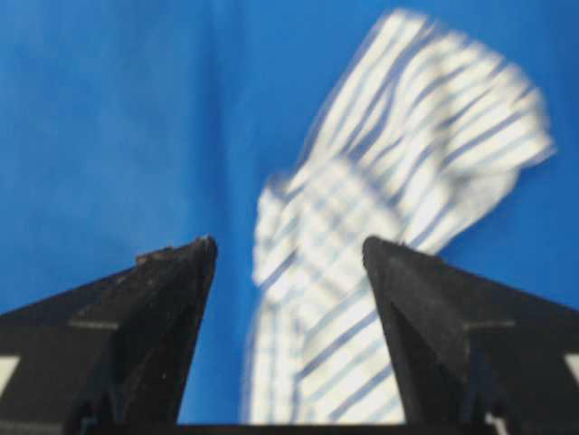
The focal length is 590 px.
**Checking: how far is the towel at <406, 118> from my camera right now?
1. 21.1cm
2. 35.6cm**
2

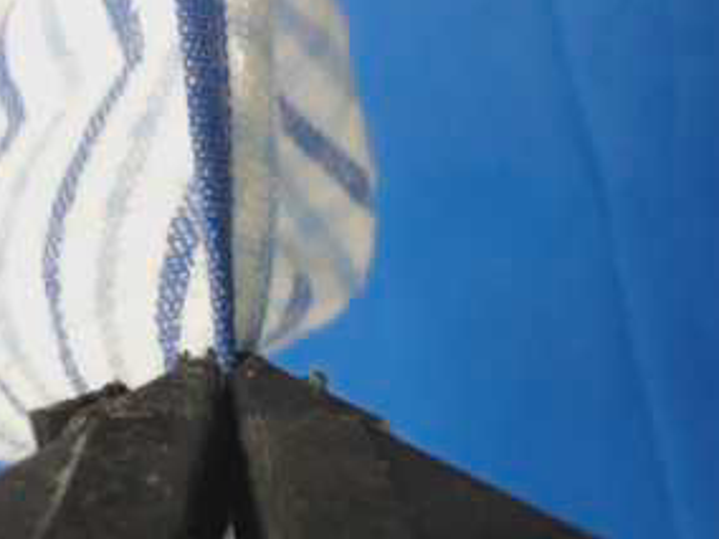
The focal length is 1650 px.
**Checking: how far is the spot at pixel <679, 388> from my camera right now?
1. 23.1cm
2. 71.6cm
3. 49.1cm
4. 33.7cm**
3

